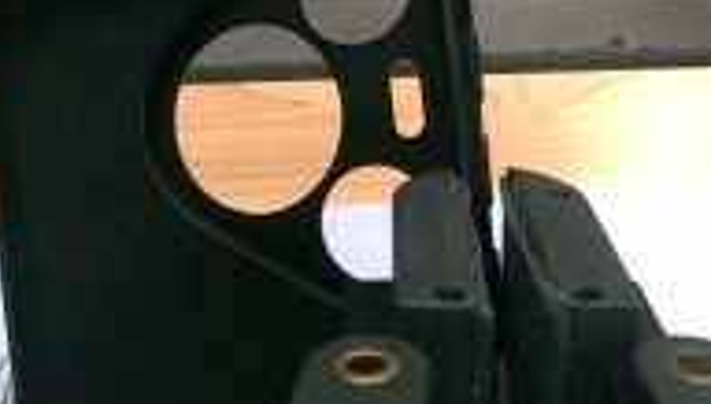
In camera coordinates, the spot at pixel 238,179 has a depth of 0.276 metres.
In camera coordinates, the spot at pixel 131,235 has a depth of 0.140 metres.
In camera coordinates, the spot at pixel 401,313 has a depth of 0.079 metres.
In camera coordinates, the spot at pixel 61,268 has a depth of 0.147 metres.
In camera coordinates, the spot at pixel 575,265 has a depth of 0.083 metres.
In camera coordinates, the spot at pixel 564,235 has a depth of 0.089 metres.
